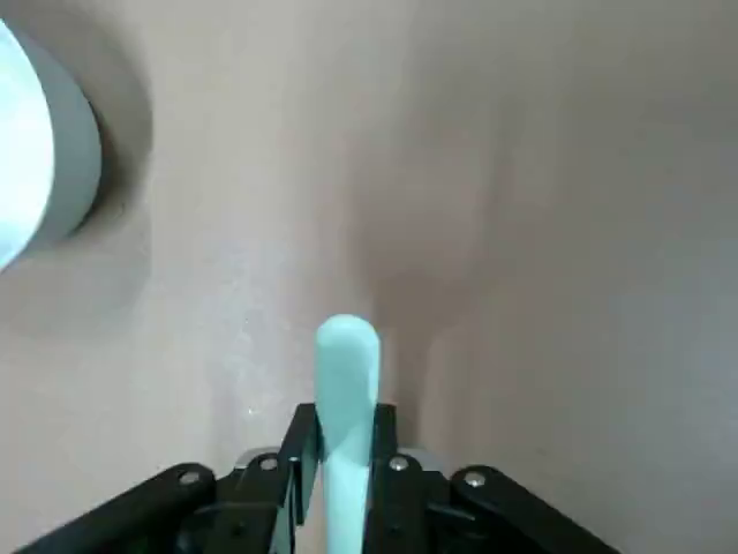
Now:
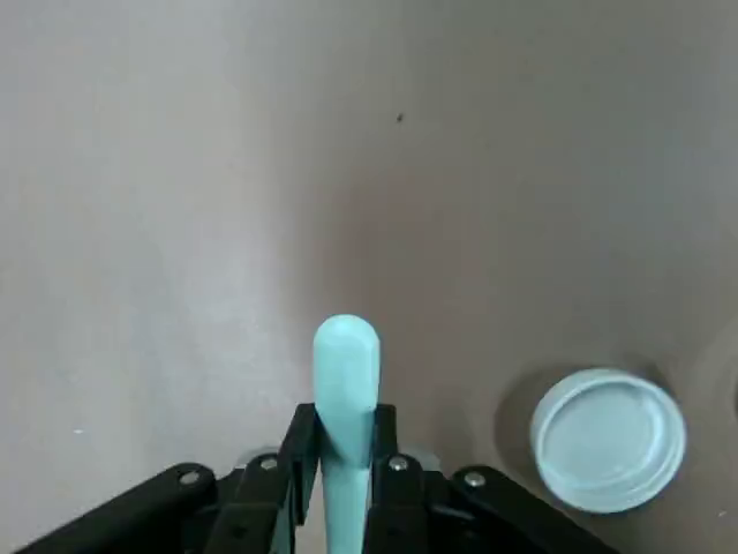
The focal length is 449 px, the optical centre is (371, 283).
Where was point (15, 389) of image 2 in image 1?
[189, 347]
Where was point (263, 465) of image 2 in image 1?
on the gripper
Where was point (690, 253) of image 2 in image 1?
out of view
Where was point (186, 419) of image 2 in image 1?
hidden
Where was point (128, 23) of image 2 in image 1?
out of view
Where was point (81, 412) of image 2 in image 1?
[258, 395]
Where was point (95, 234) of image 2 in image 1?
[348, 190]
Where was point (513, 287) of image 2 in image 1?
out of view
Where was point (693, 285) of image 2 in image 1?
out of view
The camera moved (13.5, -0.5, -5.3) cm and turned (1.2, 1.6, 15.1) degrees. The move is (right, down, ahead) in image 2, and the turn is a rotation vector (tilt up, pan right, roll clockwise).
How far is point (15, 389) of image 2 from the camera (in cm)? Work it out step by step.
Match in image 1: (189, 347)
Lens distortion: small
With the camera's turn undone = (189, 347) rotated by (-1.2, -1.6, -15.1) degrees = (198, 405)
Disparity in x = 198 - 15 = 183 px
Pixels from centre = 198 - 371 = -173 px
Depth = (focal length · move right - pixels from centre · move ahead) / disparity = (449 · 13.5 - (-173) · (-5.3)) / 183 = (6061.5 - 916.9) / 183 = 5144.6 / 183 = 28.1 cm
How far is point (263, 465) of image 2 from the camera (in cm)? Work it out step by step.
Match in image 1: it moves with the camera, so can't triangulate
Estimated depth ≈ 10.7 cm
